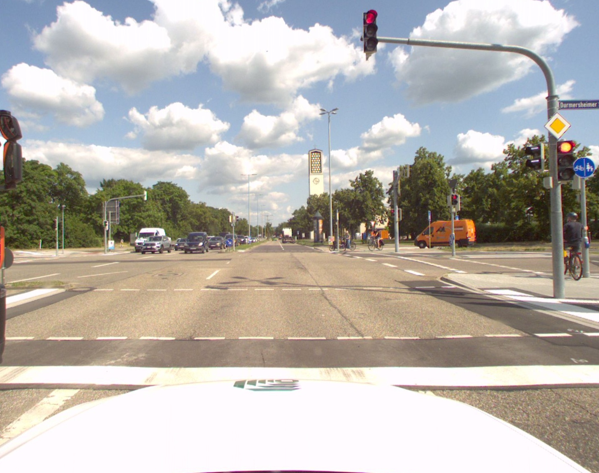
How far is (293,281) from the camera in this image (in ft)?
39.1

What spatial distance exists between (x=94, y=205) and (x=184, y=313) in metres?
60.5

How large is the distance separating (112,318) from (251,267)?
9.59 meters

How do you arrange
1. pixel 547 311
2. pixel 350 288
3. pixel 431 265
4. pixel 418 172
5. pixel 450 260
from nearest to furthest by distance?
pixel 547 311, pixel 350 288, pixel 431 265, pixel 450 260, pixel 418 172

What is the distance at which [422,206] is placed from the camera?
56.5m

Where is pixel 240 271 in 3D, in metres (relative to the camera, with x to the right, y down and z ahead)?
(-2.28, 1.29, 14.68)

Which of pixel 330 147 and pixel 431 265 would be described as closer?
pixel 431 265

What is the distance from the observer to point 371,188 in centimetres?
5492

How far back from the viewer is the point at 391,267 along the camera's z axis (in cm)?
1550

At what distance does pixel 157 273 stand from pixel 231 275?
288cm

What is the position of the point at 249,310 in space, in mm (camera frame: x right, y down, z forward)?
(-1006, 1419, 7738)

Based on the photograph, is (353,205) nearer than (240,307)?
No

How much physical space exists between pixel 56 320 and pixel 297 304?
14.7 feet

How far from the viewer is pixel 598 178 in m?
41.4

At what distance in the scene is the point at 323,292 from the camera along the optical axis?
981cm

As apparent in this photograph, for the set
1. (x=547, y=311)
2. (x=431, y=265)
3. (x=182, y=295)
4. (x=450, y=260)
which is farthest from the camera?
(x=450, y=260)

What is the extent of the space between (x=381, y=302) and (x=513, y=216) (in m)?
36.3

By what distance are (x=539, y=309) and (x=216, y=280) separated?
811 cm

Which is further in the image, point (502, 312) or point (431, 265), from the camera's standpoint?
point (431, 265)

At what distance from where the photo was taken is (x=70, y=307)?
303 inches

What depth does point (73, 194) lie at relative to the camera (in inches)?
2275

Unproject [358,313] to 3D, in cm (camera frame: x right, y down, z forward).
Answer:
(101, 135, 731)

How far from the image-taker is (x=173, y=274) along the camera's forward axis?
13.7m
